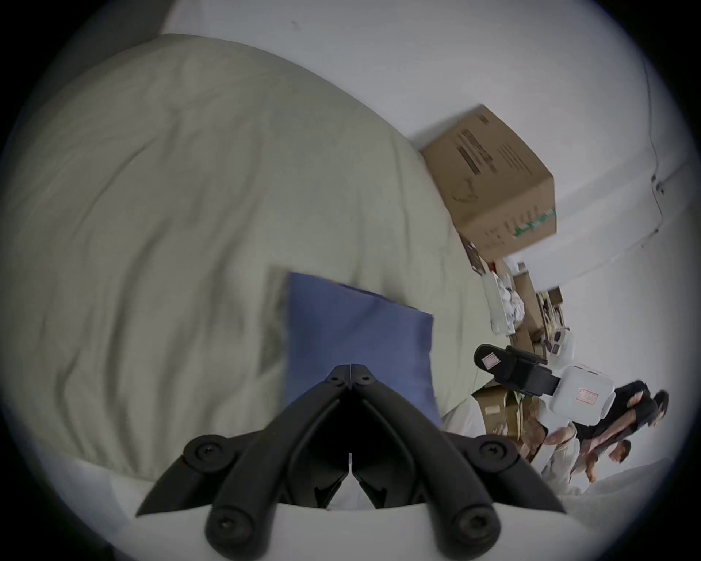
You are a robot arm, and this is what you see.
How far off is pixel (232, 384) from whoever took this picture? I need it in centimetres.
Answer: 14.7 cm.
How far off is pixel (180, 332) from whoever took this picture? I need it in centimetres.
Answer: 13.4 cm.
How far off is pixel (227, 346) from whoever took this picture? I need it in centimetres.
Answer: 15.7 cm.
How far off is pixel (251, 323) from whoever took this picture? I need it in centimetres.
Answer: 17.9 cm.
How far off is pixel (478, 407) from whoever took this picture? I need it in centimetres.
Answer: 39.6 cm.
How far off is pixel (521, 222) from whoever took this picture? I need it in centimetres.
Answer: 71.2 cm.
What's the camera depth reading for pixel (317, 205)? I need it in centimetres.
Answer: 29.5 cm.
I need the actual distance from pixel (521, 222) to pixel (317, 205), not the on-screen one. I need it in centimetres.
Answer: 94.2 cm.
